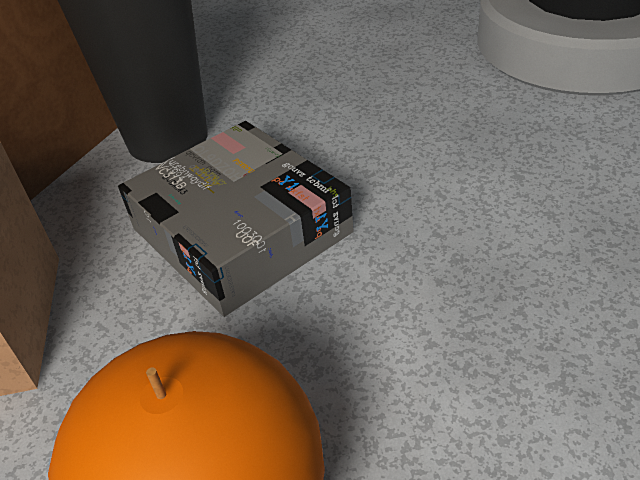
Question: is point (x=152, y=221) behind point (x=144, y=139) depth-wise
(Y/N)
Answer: N

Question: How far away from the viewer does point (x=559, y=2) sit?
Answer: About 15.0 in

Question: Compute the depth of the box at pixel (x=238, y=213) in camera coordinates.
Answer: About 11.2 in

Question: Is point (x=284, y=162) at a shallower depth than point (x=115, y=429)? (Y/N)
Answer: N

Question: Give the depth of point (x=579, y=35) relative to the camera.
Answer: About 14.4 in

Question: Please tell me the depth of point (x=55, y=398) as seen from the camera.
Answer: About 10.1 in

